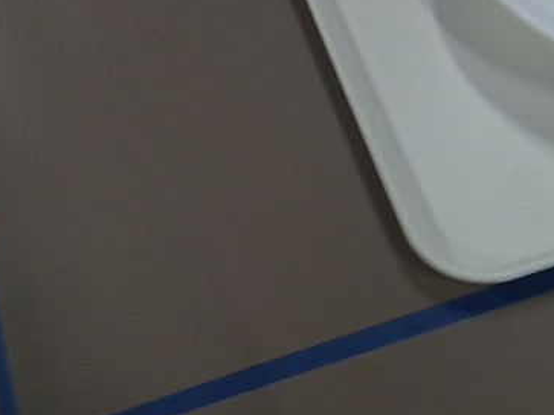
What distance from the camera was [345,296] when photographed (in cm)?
32.4

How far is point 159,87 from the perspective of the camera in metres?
0.387

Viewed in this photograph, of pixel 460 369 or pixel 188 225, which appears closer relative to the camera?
pixel 460 369

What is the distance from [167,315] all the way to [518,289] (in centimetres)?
15.9

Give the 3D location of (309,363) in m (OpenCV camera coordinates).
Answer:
(0.014, 0.070, 0.316)

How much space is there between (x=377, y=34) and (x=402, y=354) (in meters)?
0.164

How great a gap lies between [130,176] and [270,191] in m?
0.076

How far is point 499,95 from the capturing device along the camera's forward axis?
0.346 metres

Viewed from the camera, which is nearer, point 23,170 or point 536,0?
point 536,0

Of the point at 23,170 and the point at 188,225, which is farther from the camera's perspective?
the point at 23,170

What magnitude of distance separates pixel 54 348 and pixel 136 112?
0.437 ft

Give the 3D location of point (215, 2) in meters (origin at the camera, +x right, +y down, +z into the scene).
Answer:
(-0.034, -0.114, 0.401)

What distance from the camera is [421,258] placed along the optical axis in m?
0.324

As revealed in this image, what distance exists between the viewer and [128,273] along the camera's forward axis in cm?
34.9

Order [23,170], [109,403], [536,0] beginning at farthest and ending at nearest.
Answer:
[23,170] > [536,0] > [109,403]

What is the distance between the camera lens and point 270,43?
0.384 metres

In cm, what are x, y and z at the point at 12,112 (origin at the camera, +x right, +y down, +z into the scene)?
(-15.1, -5.5, 40.0)

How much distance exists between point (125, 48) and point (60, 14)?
0.053 meters

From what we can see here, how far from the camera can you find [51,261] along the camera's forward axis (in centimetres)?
36.0

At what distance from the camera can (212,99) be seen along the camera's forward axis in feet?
1.239

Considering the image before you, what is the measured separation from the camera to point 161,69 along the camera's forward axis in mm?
391

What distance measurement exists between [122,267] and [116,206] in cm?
3.4

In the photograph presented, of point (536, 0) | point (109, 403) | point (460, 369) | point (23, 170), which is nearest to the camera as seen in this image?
point (460, 369)
